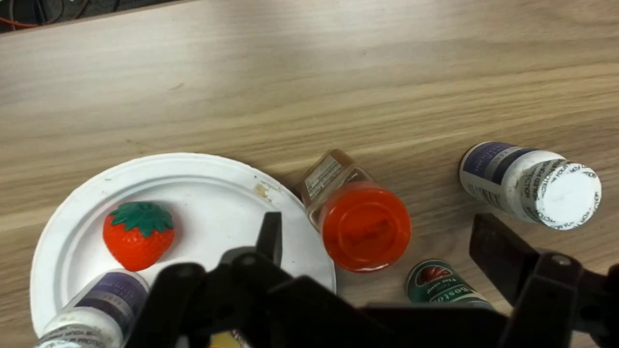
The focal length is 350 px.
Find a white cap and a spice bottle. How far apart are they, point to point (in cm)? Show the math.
White cap: at (559, 185), depth ≈ 19.9 cm
Spice bottle: at (358, 214), depth ≈ 16.6 cm
Difference across the image ≈ 11.8 cm
Depth difference = 19.9 - 16.6 = 3.3 cm
Total distance = √(difference across the image² + depth difference²) = √(11.8² + 3.3²) = 12.3 cm
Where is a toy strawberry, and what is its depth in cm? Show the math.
Position in the image: (138, 227)
Opposite edges: (116, 210), (161, 255)
Span in the image = √((161 - 116)² + (255 - 210)²) = 64 px
Physical span ≈ 4.1 cm
Depth = focal length × physical span / span in the image = 350 × 4.1 / 64 = 22.4 cm
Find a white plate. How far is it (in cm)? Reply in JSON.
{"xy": [218, 194], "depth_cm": 26.2}
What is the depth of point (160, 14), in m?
0.240
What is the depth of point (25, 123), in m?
0.246
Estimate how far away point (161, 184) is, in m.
0.248
